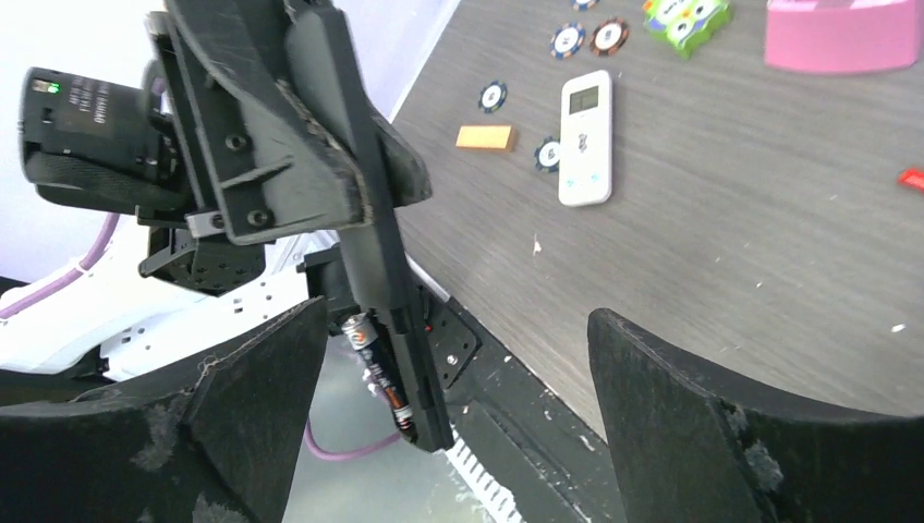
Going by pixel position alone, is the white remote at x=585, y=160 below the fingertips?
no

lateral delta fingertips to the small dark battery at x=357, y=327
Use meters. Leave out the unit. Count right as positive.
-0.035

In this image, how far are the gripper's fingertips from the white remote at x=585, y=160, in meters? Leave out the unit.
0.333

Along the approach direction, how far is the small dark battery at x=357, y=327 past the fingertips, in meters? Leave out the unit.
0.007

